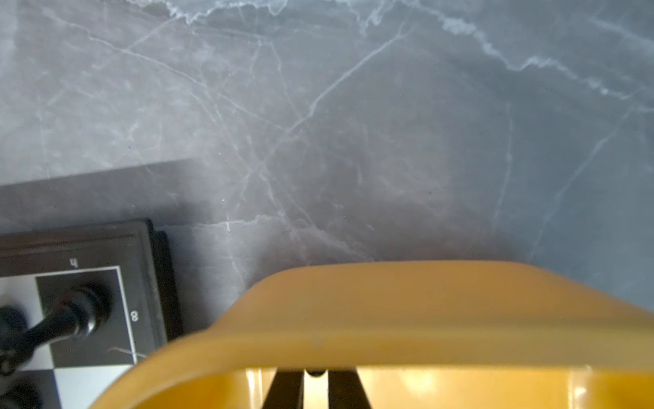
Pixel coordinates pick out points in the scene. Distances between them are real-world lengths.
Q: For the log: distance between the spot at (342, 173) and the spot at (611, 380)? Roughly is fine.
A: 11 cm
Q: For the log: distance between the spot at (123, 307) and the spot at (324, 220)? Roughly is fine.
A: 8 cm
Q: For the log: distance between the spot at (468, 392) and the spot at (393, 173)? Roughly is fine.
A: 9 cm
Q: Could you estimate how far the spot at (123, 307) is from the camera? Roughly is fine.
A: 10 cm
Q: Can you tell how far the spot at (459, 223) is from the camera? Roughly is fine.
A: 10 cm
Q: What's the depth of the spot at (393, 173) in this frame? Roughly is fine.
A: 10 cm
